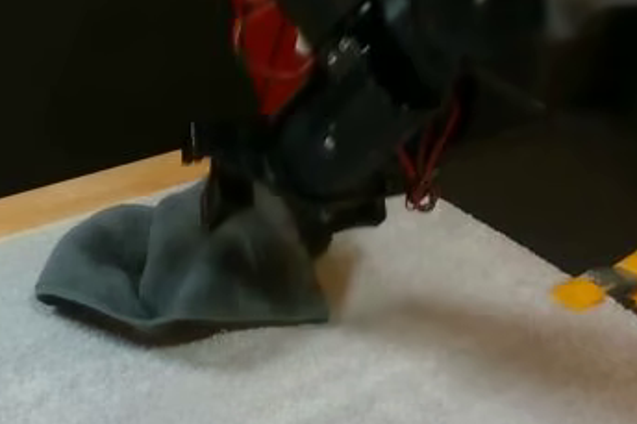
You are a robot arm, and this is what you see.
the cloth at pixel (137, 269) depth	28.7 in
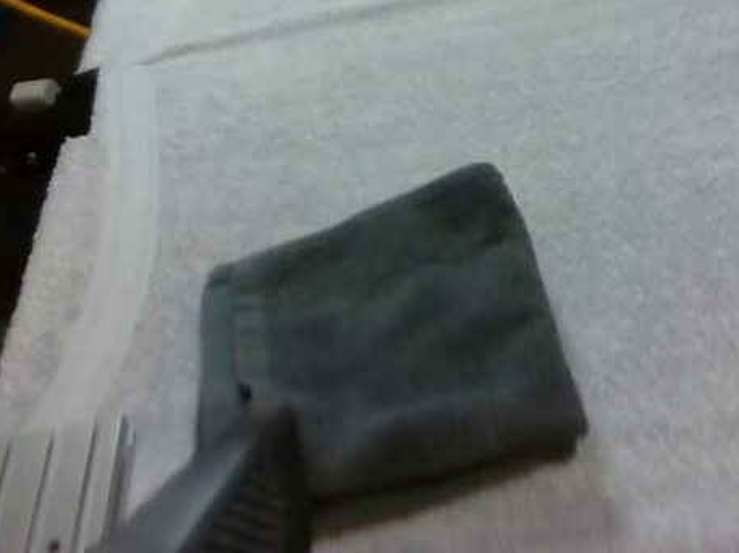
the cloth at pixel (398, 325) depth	16.3 in
